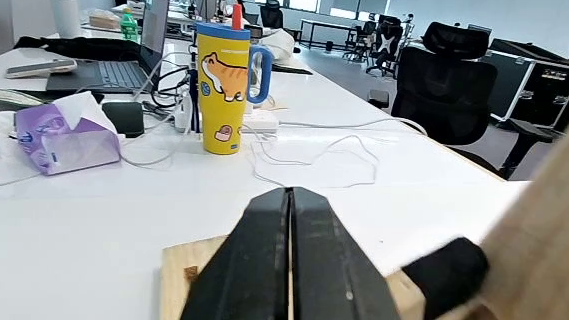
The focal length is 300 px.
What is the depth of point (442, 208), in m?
0.486
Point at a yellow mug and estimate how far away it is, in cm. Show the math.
Location: (224, 51)
Endpoints: (233, 29), (237, 151)
Size in the image = √((237 − 233)² + (151 − 29)²) = 122 px
Physical size ≈ 20.6 cm
Distance from the camera = focal length × physical size / size in the image = 300 × 20.6 / 122 = 50.7 cm
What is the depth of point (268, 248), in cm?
6.9
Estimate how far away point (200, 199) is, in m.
0.422
